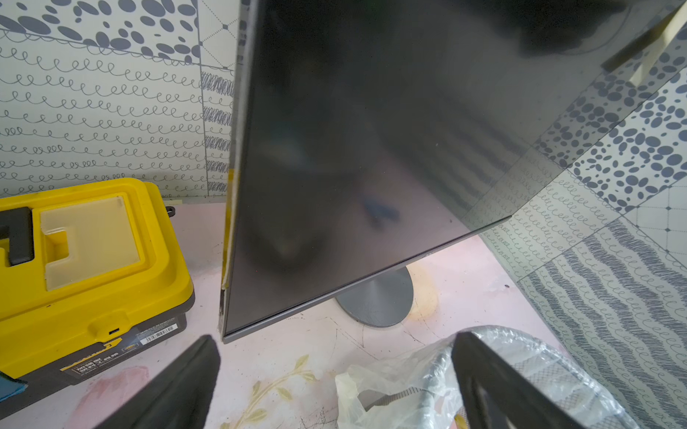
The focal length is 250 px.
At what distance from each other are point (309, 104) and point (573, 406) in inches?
13.38

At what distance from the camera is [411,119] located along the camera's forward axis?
0.433ft

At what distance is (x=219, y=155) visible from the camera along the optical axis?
0.50 meters

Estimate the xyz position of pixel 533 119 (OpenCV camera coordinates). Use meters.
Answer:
(0.170, -0.080, 0.226)

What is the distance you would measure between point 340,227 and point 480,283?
0.61 meters

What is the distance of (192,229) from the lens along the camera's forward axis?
49.2cm

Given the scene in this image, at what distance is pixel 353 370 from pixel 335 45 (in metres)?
0.26

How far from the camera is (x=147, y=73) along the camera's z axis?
0.36 meters

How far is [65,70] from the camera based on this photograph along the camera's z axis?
327mm

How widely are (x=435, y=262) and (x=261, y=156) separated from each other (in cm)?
62.2

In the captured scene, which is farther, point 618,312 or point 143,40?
point 618,312

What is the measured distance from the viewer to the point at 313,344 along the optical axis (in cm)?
43.3

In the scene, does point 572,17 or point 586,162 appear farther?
point 586,162

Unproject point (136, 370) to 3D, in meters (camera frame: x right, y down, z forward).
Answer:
(-0.282, 0.199, 0.335)

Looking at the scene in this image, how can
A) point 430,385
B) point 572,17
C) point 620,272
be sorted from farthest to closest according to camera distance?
point 620,272 > point 430,385 > point 572,17

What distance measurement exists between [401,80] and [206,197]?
57.6cm

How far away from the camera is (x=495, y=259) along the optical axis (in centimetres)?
74.2

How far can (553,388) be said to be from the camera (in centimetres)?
24.9

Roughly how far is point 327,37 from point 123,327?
322 mm

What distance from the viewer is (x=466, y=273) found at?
658mm

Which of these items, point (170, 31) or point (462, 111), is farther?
point (170, 31)

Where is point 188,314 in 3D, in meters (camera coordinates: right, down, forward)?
(-0.249, 0.150, 0.398)

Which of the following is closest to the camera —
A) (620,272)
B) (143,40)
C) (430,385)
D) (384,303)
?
(430,385)
